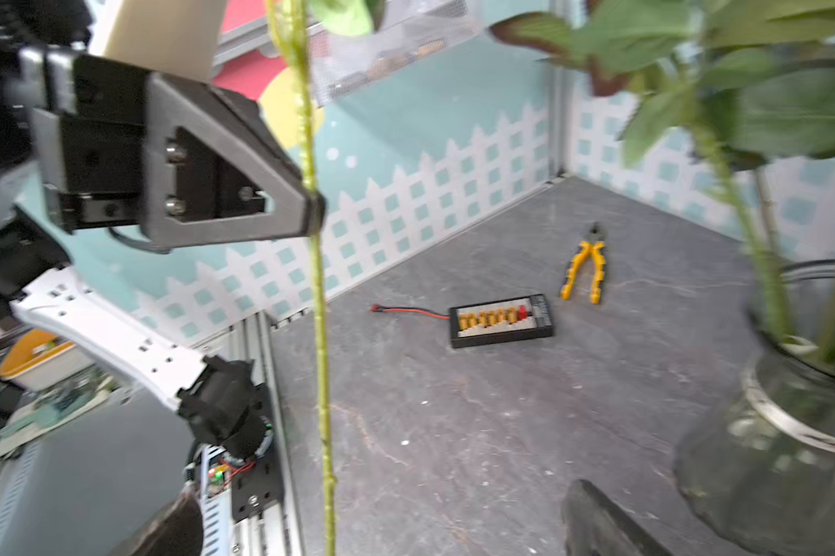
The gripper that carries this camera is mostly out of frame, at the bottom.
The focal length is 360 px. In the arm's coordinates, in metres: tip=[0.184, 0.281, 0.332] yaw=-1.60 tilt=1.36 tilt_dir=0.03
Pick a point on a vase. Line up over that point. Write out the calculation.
Vase: pixel (789, 461)
Going straight down, the gripper lands: below the image
Offset right in the image ≈ 0.231 m
Offset up in the image ≈ 0.092 m
Image right, in the arm's axes = (cos(yaw), sin(yaw)) = (cos(-1.60), sin(-1.60)) = (-0.029, -1.000)
Image up, in the arm's axes = (-sin(yaw), cos(yaw)) = (1.000, -0.029)
Move = offset right × image right + offset up × image up = 0.231 × (-0.029, -1.000) + 0.092 × (1.000, -0.029) = (0.085, -0.234) m
Target = tip + move = (0.184, 0.281) + (0.085, -0.234) = (0.269, 0.047) m
Distance to move = √(0.085² + (-0.234)²) = 0.249 m
Lined up to begin with (within 0.02 m)? 0.249 ≥ 0.02, so no
